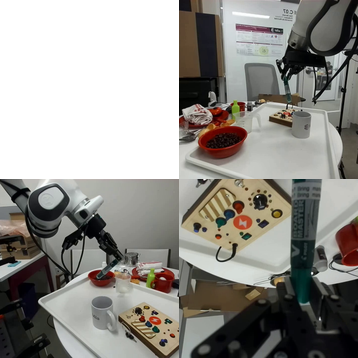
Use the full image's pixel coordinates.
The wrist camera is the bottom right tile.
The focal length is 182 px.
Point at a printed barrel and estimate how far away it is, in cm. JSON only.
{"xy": [304, 226], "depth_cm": 13.8}
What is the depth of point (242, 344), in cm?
9.4
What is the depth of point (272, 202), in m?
0.346
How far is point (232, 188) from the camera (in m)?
0.320
